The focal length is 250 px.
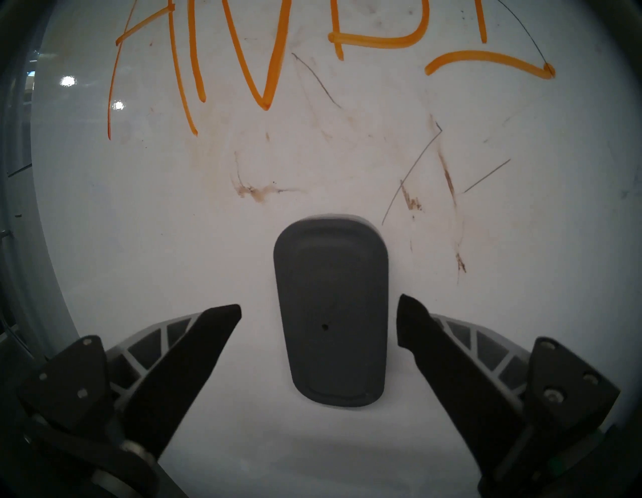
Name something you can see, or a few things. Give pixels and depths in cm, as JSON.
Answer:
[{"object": "eraser", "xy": [332, 312], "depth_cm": 12.9}]

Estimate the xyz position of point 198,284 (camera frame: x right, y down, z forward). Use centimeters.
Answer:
(-8.7, 2.9, 17.2)

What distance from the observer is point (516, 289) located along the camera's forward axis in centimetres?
12.6

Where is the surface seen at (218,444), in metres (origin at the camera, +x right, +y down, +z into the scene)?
(-0.117, 0.234, 0.248)

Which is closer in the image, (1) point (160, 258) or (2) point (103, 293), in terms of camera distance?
(1) point (160, 258)

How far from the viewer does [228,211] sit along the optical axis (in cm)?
14.9

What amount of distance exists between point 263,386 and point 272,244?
0.420 feet

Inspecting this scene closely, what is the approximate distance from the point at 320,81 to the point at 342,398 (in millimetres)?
185

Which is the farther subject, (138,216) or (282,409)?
(282,409)

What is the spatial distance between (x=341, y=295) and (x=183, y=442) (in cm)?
33.6

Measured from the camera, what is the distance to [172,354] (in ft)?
0.217

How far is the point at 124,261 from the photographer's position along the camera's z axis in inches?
7.21

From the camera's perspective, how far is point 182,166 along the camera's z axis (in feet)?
0.478

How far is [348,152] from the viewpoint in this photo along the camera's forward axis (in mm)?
124

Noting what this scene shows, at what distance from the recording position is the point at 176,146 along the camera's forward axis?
0.142m

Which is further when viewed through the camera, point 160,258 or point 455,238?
point 160,258

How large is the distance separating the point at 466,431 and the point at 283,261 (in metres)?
0.102

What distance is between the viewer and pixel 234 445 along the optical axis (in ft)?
0.788
